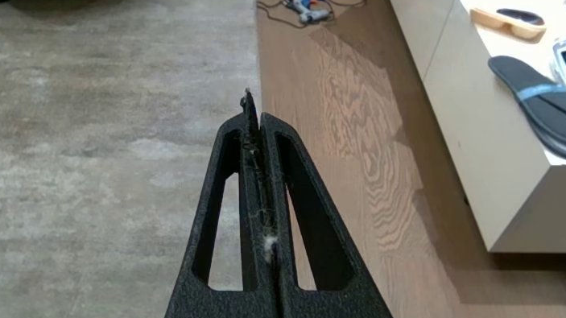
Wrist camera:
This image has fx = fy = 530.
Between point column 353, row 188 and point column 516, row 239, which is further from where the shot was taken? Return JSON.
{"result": "point column 353, row 188"}

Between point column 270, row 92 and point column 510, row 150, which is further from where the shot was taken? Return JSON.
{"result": "point column 270, row 92"}

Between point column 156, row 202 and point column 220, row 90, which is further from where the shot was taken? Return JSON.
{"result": "point column 220, row 90"}

